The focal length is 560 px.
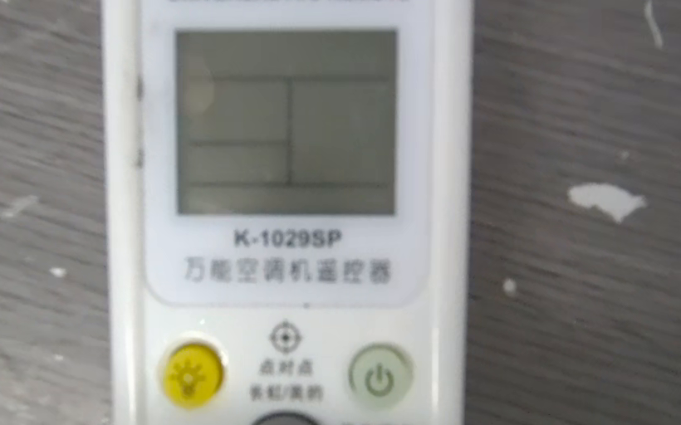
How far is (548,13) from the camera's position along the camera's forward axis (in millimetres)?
108

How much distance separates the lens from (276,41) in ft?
0.239

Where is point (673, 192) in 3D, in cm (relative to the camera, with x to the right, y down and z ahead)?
(5.9, -0.3, 10.8)

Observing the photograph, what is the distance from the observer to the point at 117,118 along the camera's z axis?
0.236ft

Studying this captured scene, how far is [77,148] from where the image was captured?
10.5 cm

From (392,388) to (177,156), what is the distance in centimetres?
4.0

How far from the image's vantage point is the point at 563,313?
10.7 cm

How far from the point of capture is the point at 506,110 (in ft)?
0.353

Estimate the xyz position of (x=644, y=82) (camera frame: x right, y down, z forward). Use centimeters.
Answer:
(5.4, -2.1, 10.8)

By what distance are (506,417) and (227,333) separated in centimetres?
6.2

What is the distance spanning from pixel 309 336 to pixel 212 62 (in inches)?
1.40

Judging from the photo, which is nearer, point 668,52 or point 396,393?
point 396,393

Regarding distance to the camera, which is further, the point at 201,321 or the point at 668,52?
the point at 668,52

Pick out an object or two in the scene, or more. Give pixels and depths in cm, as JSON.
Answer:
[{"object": "white remote control", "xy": [284, 262], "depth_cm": 7.2}]

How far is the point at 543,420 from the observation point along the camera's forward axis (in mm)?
107

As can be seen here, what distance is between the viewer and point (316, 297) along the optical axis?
0.072 metres

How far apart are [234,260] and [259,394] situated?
1.7 cm
